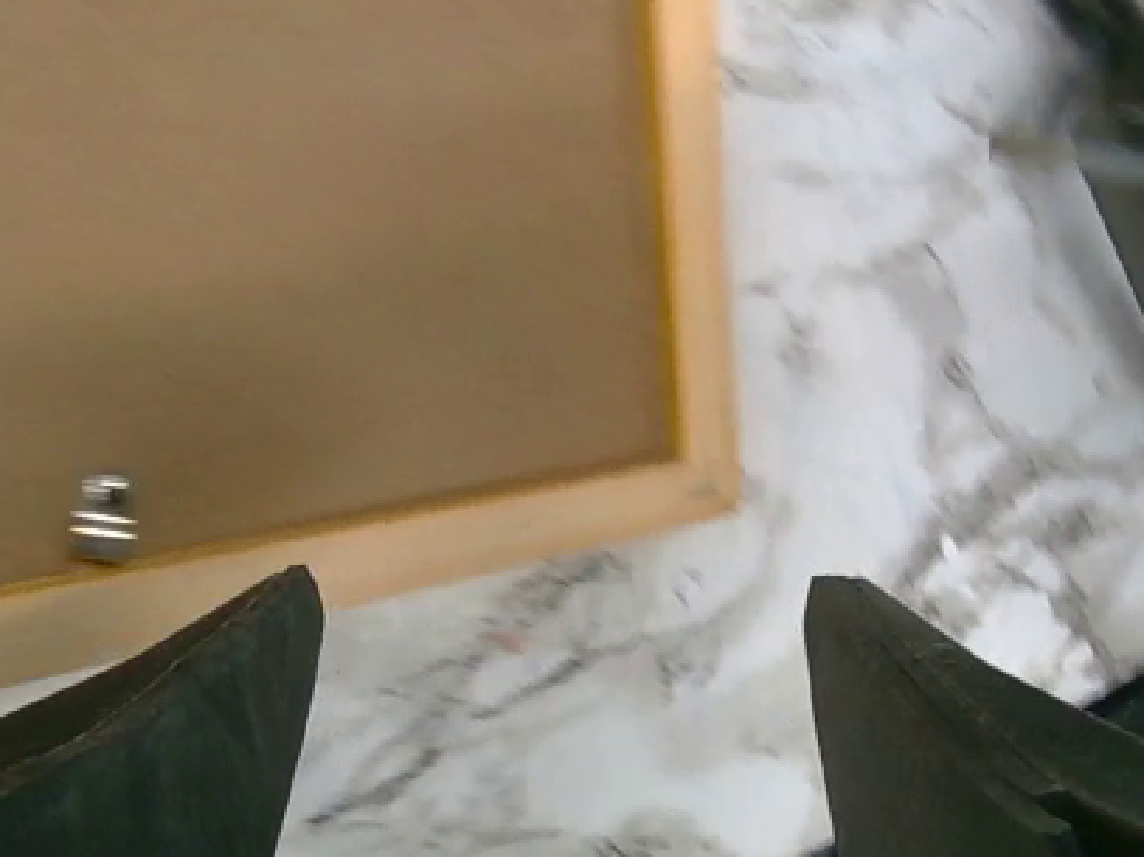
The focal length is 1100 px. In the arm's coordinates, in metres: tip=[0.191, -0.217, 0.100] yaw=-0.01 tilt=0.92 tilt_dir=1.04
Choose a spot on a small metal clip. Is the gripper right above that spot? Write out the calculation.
Small metal clip: at (99, 529)
Going straight down, the gripper lands at: (374, 530)
Offset right in the picture ~ -0.048 m
Offset up in the picture ~ 0.005 m
Picture right, in the arm's axes = (cos(yaw), sin(yaw)) = (cos(-0.01), sin(-0.01)) = (1.000, -0.010)
Picture up, in the arm's axes = (-sin(yaw), cos(yaw)) = (0.010, 1.000)
Move = offset right * picture right + offset up * picture up = -0.048 * (1.000, -0.010) + 0.005 * (0.010, 1.000) = (-0.048, 0.005) m
Target = tip + move = (0.191, -0.217) + (-0.048, 0.005) = (0.143, -0.212) m
Distance to move = sqrt((-0.048)**2 + 0.005**2) = 0.048 m
Lined up (within 0.02 m)? 0.048 >= 0.02, so no
